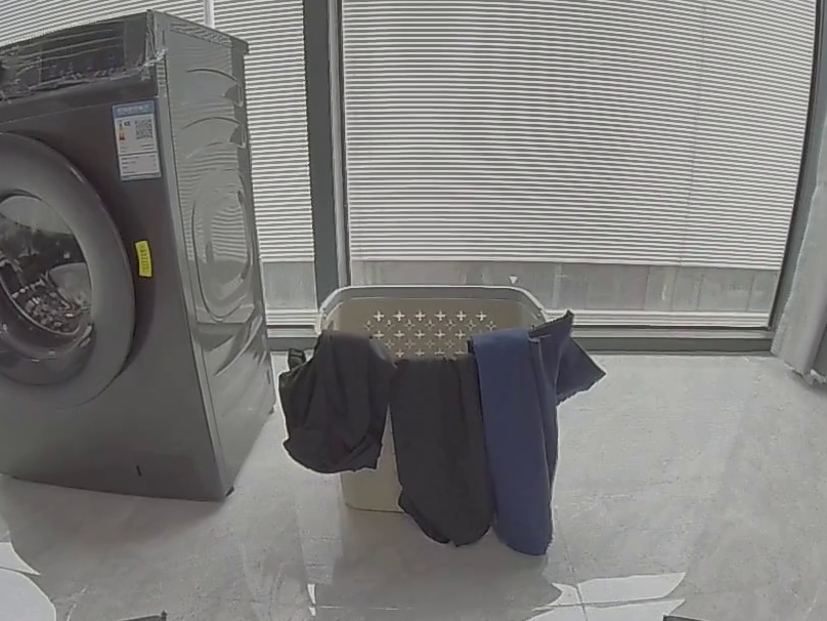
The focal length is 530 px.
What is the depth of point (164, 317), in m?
0.792
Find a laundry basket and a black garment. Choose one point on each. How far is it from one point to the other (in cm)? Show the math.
Laundry basket: at (417, 320), depth ≈ 103.0 cm
Black garment: at (437, 397), depth ≈ 79.6 cm
Offset in the image plane ≈ 13.3 cm
Depth offset = 103.0 - 79.6 = 23.4 cm
Distance = sqrt(offset in the image plane^2 + depth offset^2) = sqrt(13.3^2 + 23.4^2) = 26.9 cm
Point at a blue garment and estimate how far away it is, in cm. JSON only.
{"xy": [526, 369], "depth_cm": 75.9}
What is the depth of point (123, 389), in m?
0.852
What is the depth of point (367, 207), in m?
1.487
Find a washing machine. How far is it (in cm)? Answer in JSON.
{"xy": [76, 167], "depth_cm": 67.0}
